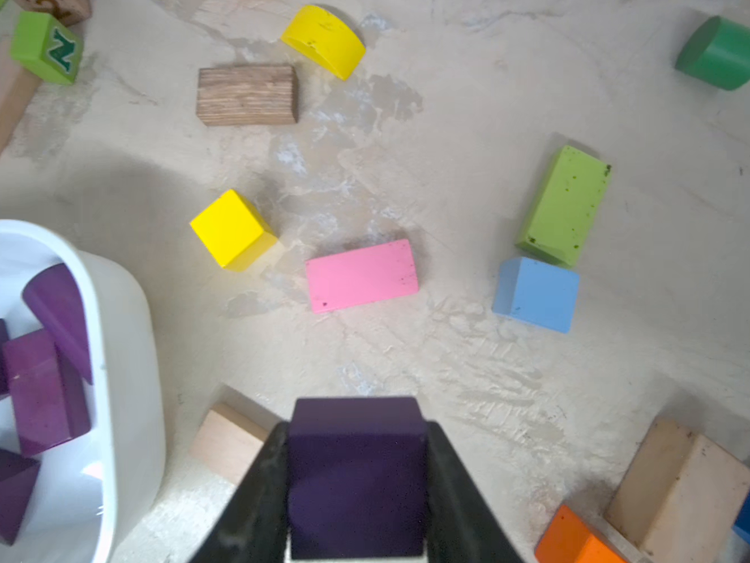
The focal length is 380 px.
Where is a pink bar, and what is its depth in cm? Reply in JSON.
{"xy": [365, 275], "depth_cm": 21.6}
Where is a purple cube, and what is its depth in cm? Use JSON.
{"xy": [358, 440], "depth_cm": 8.2}
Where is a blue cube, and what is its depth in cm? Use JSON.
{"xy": [539, 287], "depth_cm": 19.7}
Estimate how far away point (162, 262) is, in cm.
23.7
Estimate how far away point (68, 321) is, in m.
0.204
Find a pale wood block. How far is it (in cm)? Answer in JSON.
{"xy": [682, 490], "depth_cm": 17.9}
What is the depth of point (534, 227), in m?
0.217
